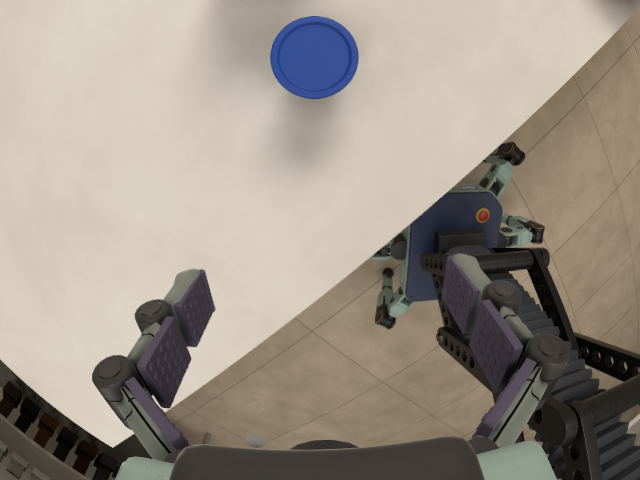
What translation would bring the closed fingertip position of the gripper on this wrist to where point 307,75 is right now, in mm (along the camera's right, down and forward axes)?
(-12, -139, 72)

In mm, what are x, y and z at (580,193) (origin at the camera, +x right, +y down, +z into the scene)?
(1228, -219, 1139)

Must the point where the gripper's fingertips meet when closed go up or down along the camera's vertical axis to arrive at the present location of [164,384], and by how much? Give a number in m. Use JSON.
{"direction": "down", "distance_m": 0.028}

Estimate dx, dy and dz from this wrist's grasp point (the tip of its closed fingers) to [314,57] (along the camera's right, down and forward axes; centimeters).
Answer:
(-0.7, -15.2, 6.6)

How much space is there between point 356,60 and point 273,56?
0.197 ft

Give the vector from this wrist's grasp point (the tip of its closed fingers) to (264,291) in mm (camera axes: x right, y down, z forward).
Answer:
(-71, 43, 243)

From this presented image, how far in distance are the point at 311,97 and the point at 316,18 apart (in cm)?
6.1

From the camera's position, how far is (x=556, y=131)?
3.372 feet

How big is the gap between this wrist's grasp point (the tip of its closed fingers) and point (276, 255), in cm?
22.8

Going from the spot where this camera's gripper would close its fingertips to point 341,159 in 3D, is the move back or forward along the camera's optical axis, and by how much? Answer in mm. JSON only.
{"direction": "forward", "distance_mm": 176}

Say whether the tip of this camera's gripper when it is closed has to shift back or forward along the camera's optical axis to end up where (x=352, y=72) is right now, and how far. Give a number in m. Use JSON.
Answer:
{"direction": "forward", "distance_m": 0.069}

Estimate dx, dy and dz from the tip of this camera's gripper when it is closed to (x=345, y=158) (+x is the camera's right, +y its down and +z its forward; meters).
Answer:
(0.023, -0.102, 0.176)

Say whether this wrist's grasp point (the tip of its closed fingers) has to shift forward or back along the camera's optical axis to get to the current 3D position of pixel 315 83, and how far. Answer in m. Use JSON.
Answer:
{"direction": "forward", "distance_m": 0.075}

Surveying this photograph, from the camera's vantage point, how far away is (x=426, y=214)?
87.8cm

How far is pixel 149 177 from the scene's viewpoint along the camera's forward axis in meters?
0.319

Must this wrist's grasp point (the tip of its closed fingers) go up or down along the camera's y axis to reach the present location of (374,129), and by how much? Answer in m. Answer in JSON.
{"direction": "up", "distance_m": 0.130}

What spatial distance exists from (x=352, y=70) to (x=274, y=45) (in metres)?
0.060

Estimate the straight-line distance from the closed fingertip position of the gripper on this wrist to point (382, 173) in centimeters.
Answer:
21.2

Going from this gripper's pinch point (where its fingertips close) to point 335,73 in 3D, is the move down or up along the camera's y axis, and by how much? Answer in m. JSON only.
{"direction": "up", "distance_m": 0.141}

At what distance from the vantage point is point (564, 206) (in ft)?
3.833
